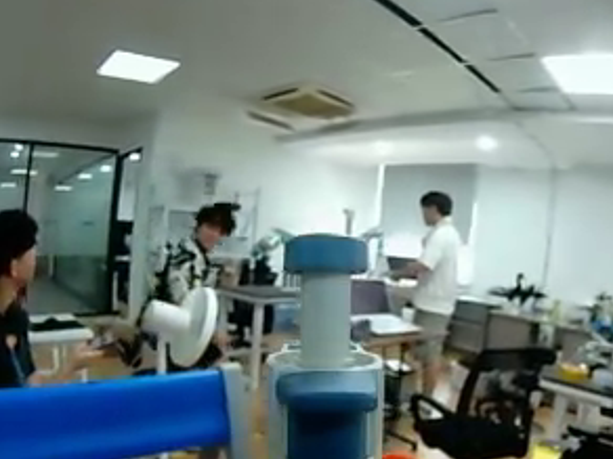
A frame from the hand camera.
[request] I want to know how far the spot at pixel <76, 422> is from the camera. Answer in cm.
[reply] 30.4 cm.
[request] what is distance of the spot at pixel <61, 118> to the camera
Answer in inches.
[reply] 195.7 in.
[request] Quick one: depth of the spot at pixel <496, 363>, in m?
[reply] 1.645 m.
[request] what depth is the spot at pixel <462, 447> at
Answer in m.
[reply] 1.603 m.
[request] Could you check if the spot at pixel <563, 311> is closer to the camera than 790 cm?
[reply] Yes.
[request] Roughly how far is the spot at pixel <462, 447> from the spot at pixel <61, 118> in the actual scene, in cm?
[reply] 557.9 cm.
